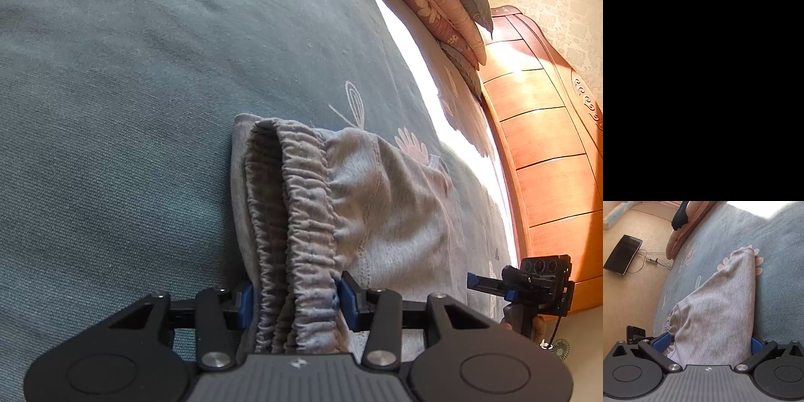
Question: What's the distance to the dark garment @ (679, 220) from the camera position (cm)? Roughly is fine. Reply in plain English.
Answer: Relative to the camera, the dark garment @ (679, 220) sits at a depth of 82 centimetres.

Question: Would you say the power strip @ (652, 260) is behind the dark flat screen @ (623, 254), depth-wise, from the camera's view? Answer yes or no.
Answer: yes

Question: Measure the straight-line distance from the dark flat screen @ (623, 254) to the pink quilt @ (681, 232). In cm, please. Roughly is fine. Reply in plain English.
Answer: The direct distance between the dark flat screen @ (623, 254) and the pink quilt @ (681, 232) works out to 121 centimetres.

Question: Camera-to-pink quilt @ (681, 232) range (cm)? Roughly is fine. Reply in plain English.
Answer: The pink quilt @ (681, 232) has a depth from the camera of 100 centimetres.

